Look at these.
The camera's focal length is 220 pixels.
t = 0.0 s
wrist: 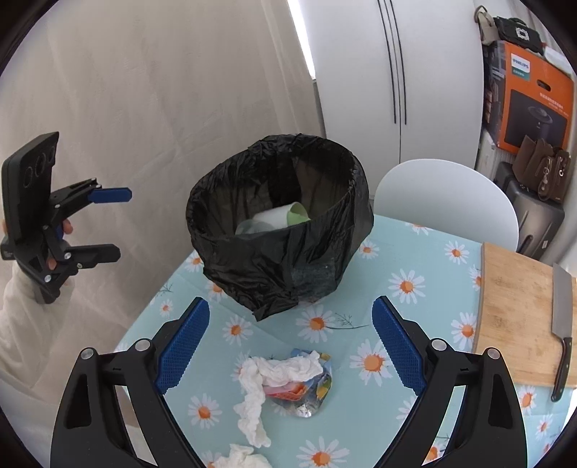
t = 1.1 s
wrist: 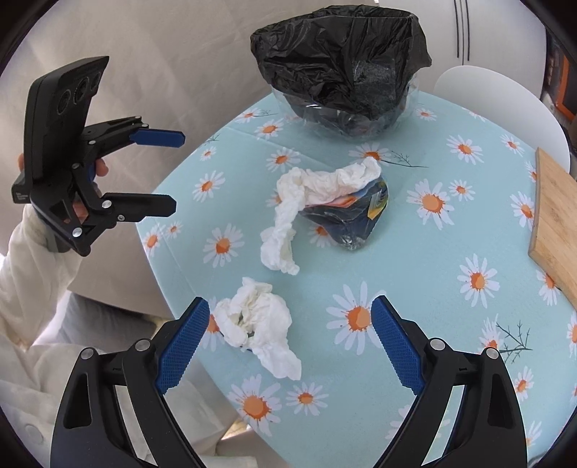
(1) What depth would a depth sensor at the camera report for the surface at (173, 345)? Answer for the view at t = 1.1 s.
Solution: Looks like 0.073 m.
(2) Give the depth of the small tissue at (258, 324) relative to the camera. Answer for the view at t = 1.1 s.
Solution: It's 0.185 m away.
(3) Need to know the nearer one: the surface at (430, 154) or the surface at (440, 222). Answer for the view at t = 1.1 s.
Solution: The surface at (440, 222), by the look of it.
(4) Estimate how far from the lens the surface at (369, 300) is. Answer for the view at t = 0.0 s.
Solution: The depth is 0.321 m.
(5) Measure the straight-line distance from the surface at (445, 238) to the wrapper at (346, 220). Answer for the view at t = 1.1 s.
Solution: It's about 0.114 m.
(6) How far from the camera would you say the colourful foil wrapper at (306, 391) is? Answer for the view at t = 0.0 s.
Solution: 0.218 m or so.
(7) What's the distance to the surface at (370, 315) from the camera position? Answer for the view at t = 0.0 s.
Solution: 0.304 m.
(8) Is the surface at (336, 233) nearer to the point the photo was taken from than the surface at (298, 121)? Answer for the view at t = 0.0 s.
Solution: Yes.
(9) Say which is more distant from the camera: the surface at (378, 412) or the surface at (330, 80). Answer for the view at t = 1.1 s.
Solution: the surface at (330, 80)
